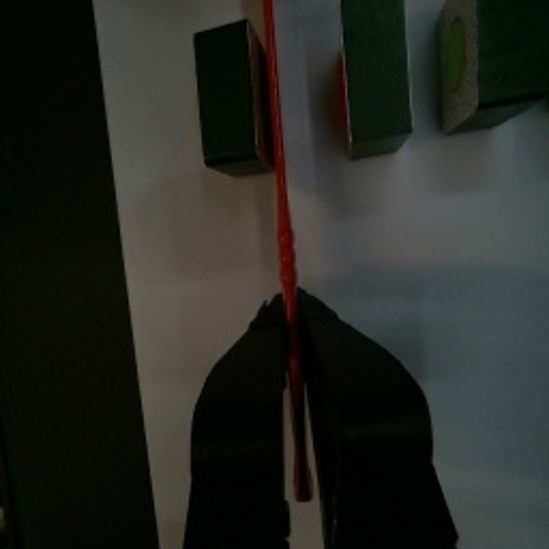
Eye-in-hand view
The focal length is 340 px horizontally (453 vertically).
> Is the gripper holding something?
Yes, it is.
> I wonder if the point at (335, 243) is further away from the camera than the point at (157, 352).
no
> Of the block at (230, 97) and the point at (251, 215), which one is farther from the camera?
the point at (251, 215)
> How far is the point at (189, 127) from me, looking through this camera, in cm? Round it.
16 centimeters
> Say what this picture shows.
A dimly lit view of a black gripper holding a slender red stick near some dark green blocks on a pale surface.
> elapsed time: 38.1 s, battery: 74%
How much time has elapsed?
The elapsed time is 38.1 s.
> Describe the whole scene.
A black gripper holds a thin red stick over a pale surface in dim light. Three dark green blocks sit near the top of the view, and a dark area runs down the left side.
